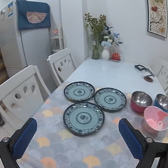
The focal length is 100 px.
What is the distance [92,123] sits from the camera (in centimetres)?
38.0

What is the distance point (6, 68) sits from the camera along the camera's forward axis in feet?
3.501

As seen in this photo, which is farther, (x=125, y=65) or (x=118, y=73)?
(x=125, y=65)

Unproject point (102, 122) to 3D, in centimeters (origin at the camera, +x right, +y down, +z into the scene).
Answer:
(7.8, 15.4, 37.0)

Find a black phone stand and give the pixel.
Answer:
[149, 73]

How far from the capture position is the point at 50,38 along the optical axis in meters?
1.216

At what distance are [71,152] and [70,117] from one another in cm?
15.7

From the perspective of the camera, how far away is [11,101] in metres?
0.414

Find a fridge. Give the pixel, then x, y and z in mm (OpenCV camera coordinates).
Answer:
(14, 37), at (-701, -503, 735)

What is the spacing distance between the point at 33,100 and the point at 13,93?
152 millimetres

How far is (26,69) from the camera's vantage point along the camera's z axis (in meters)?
0.505

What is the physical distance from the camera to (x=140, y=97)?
1.482ft

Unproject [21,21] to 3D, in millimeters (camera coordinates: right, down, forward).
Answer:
(-611, -655, 680)

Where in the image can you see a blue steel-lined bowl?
[162,102]

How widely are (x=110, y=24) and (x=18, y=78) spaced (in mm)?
1038

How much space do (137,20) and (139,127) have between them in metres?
1.061

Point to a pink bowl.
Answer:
(157, 119)

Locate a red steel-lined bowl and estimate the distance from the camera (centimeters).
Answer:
(141,101), 44.7 centimeters

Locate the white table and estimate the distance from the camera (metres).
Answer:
(108, 73), 0.792 metres

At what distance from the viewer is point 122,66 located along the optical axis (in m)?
0.939

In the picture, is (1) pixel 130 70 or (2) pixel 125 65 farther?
(2) pixel 125 65

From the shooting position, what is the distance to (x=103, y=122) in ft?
1.205
